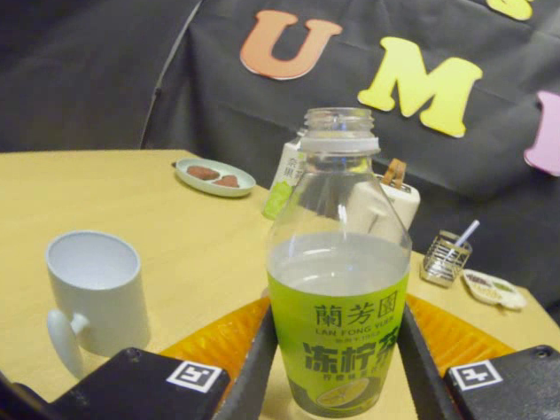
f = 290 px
pixel (480, 214) distance from viewpoint:
66.3 cm
closest between pixel (192, 10) and pixel (360, 161):
Pixel (360, 161)
pixel (277, 163) depth value:
83.5 cm
pixel (480, 214) distance from pixel (109, 95):
128.2 cm
depth reading for pixel (181, 1):
75.1 cm
camera range to pixel (109, 95):
79.0 cm
pixel (330, 73) distance from pixel (360, 161):
79.0 cm
